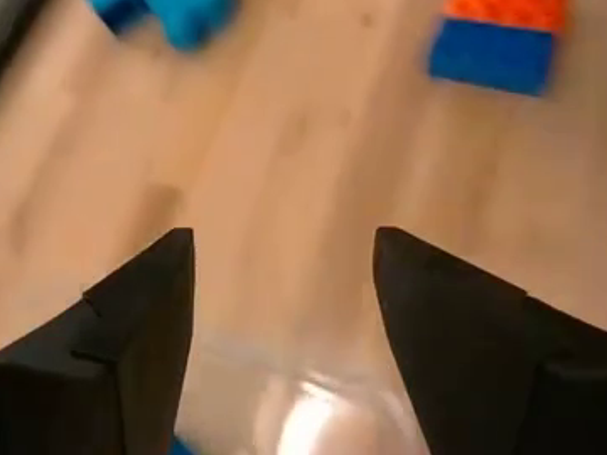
To set a cup down as far from the joined blue-and-orange block near (506, 17) as possible, which side of the image should it go on, right or left?
Left.

Is the pixel column number of the joined blue-and-orange block near (506, 17) higher than that of the image's centre column?
Yes.

